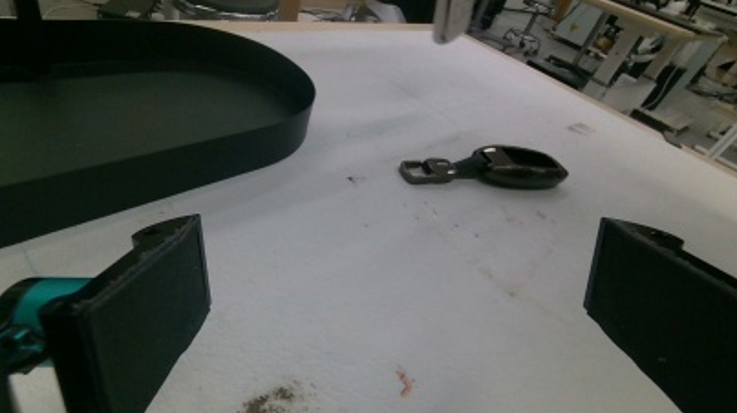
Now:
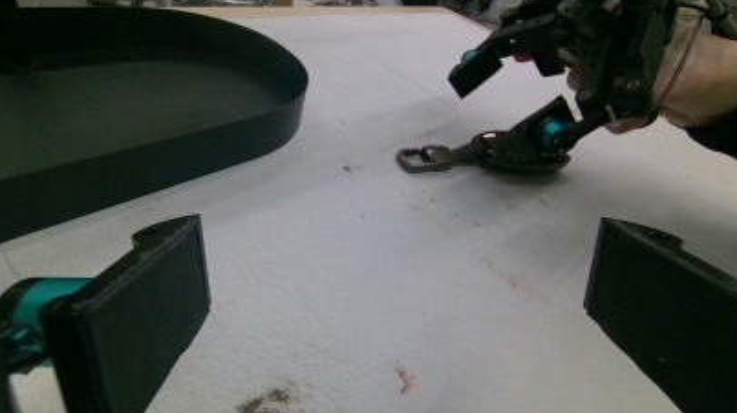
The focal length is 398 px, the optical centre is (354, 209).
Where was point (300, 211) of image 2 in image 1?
[306, 218]
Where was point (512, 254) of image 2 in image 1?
[511, 265]
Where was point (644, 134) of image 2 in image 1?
[640, 152]
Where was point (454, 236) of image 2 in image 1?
[454, 246]
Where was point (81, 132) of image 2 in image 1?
[96, 139]
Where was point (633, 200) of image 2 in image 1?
[629, 215]
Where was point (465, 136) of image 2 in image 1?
[466, 150]
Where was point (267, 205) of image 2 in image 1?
[274, 212]
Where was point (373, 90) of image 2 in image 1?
[377, 104]
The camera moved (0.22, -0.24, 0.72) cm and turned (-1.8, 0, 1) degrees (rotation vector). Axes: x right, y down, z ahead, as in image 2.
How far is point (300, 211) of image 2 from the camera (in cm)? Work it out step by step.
In image 1: (306, 218)
Lens distortion: small
Corrected for the turn = (306, 218) rotated by (1.8, 0, -1) degrees = (306, 206)
Disparity in x = 306 - 300 = 6 px, too small to triangulate
Estimated depth ≈ 21.7 cm
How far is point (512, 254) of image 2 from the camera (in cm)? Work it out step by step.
In image 1: (511, 265)
Lens distortion: small
Corrected for the turn = (511, 265) rotated by (1.8, 0, -1) degrees = (511, 250)
Disparity in y = 250 - 254 = -4 px, too small to triangulate
Estimated depth ≈ 23.6 cm
